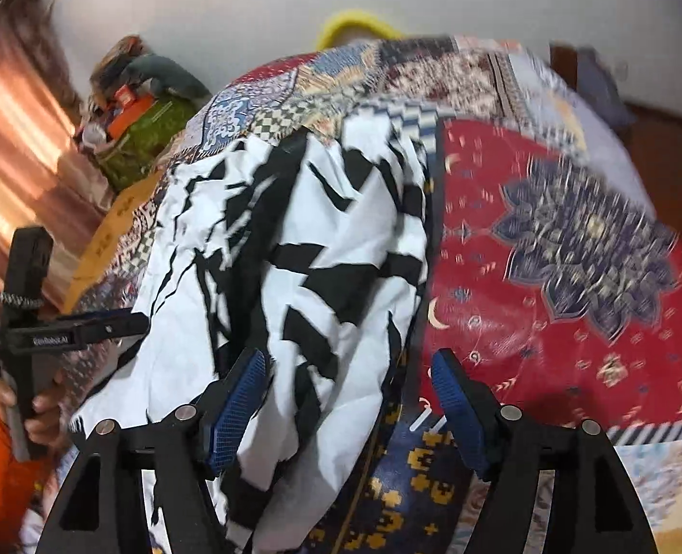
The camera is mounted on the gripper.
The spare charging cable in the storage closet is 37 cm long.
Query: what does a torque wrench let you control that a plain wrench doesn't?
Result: how tight the fastener gets
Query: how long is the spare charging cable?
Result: The spare charging cable is 37 cm long.
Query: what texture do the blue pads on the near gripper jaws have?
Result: fine raised ridges or grid
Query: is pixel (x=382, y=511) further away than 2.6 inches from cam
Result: yes
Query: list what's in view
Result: A black-and-white cloth garment, a patterned bedspread, black gripper jaws with blue pads, a second black handheld device with a hand on it, a curtain, a pile of stuff with a green bag, and something yellow and curved at the back.
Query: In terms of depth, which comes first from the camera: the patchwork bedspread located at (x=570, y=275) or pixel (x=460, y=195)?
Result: the patchwork bedspread located at (x=570, y=275)
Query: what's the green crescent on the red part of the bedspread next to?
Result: crescent is pale cream, not green; it's near the big dark flower
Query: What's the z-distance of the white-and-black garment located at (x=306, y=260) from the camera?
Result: 6.0 inches
